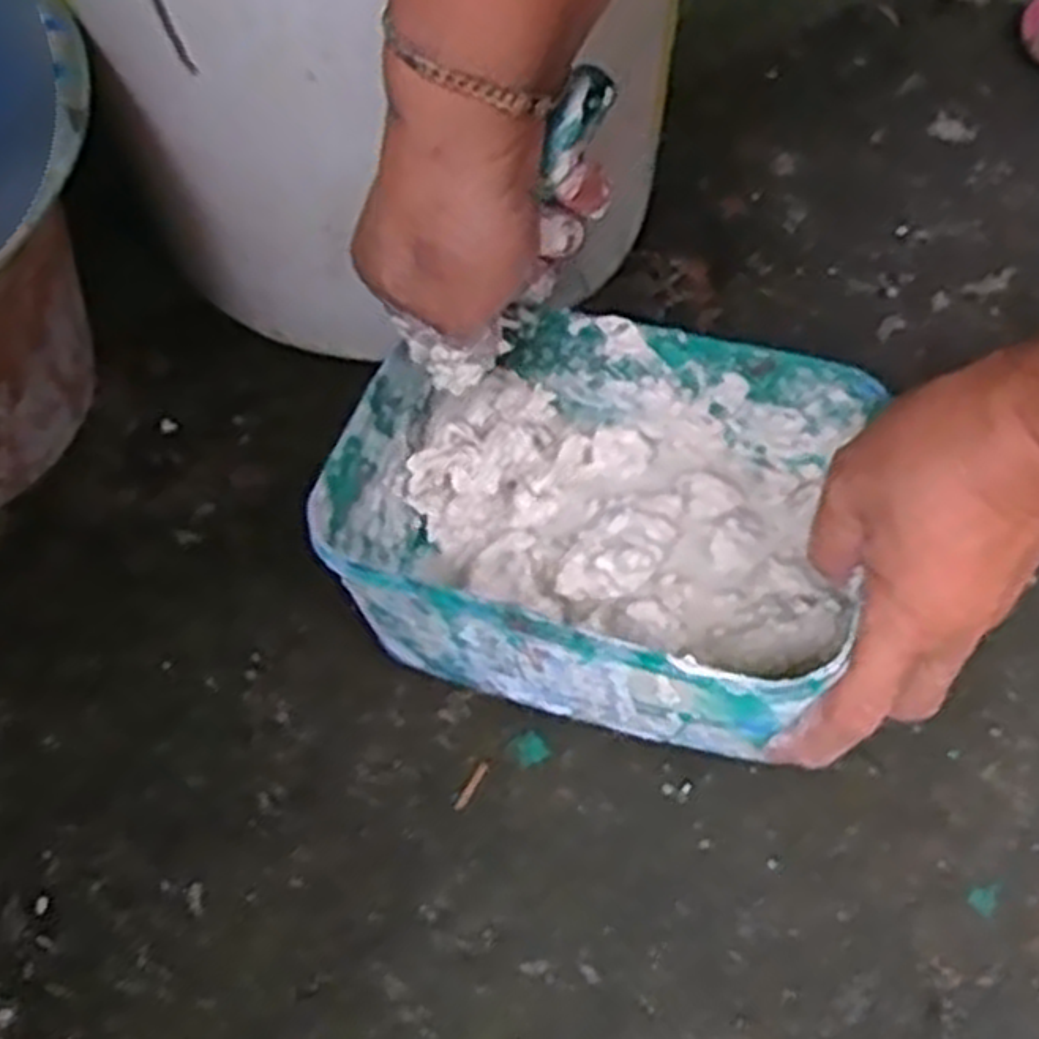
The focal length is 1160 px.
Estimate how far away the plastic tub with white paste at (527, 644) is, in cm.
44.1
